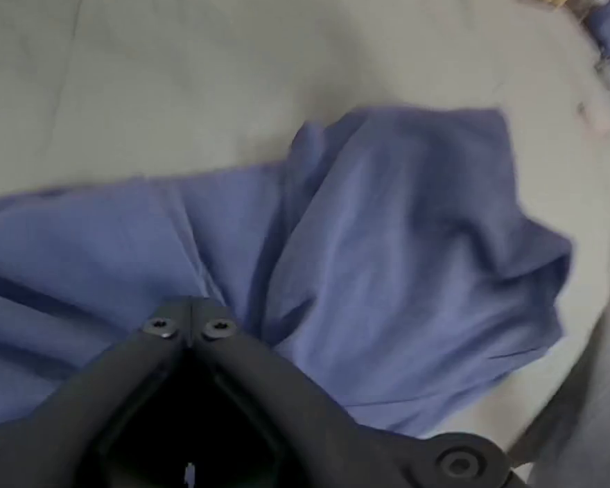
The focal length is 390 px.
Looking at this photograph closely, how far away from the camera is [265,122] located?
230 millimetres

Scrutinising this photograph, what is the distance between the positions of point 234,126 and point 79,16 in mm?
133

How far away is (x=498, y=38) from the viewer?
0.45 metres

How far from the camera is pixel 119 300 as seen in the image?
144 millimetres

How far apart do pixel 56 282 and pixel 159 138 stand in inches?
3.89

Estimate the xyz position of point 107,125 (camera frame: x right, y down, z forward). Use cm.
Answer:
(-10.5, -6.1, 18.4)

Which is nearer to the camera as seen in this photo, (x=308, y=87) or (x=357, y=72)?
(x=308, y=87)

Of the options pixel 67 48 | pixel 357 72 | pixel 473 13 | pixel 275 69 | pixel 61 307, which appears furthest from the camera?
pixel 473 13

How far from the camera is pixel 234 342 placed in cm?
9.1

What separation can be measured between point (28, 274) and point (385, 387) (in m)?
0.17

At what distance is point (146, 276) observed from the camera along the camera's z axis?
15.0 centimetres

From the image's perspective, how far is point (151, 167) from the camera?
0.19 m

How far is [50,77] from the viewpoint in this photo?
0.18m

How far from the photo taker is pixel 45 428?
0.181 ft

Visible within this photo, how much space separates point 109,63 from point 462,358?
26.4 centimetres

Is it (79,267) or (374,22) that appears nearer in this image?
(79,267)

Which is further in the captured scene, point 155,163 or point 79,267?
point 155,163

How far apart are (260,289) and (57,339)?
0.09 meters

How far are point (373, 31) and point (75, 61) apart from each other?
258 mm

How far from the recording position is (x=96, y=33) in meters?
0.20

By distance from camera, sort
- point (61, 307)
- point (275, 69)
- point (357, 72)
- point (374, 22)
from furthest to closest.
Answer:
point (374, 22) > point (357, 72) > point (275, 69) > point (61, 307)

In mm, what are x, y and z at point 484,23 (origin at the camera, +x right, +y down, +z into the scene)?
(262, -269, 451)

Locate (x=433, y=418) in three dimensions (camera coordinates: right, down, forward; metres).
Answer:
(0.071, 0.095, 0.198)
